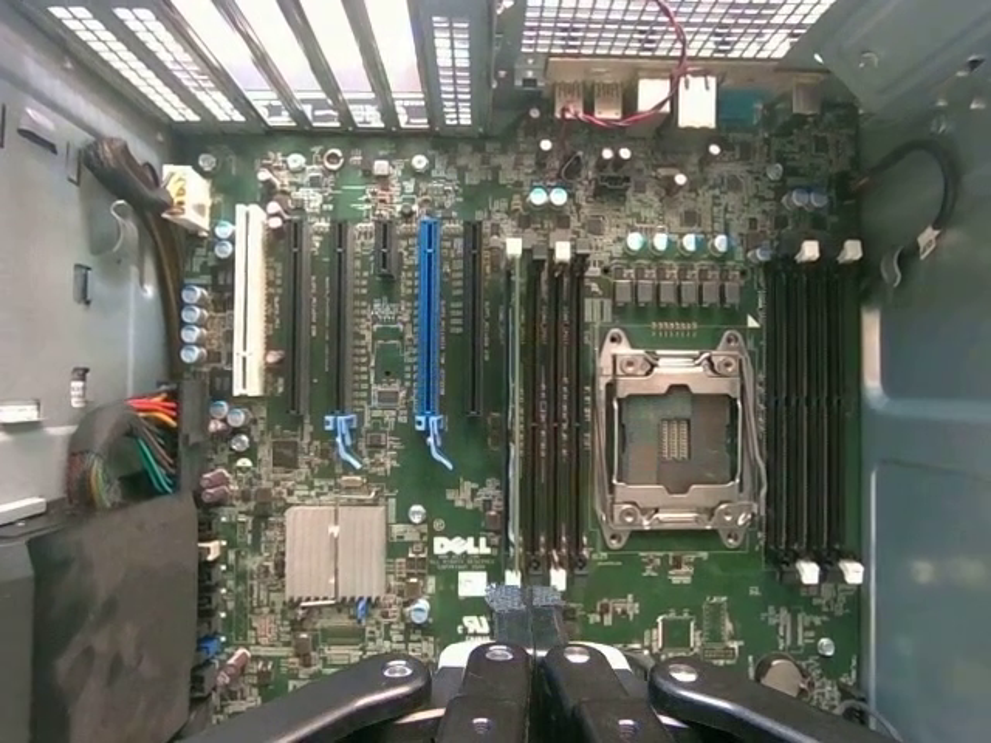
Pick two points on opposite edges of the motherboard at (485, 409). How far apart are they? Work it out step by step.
Real size ≈ 30.2 cm
Endpoints: (210, 413), (848, 405)
Size in pixels = √((848 − 210)² + (413 − 405)²) = 638 px
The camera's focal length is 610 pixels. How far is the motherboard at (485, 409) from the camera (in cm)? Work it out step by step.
Depth = focal length × real size ÷ size in pixels = 610 × 30.2 ÷ 638 = 28.9 cm
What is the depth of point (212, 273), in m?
0.29
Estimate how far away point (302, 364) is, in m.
0.28
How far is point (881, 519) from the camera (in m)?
0.28
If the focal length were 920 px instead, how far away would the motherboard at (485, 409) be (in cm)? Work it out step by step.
Depth = focal length × real size ÷ size in pixels = 920 × 30.2 ÷ 638 = 43.5 cm
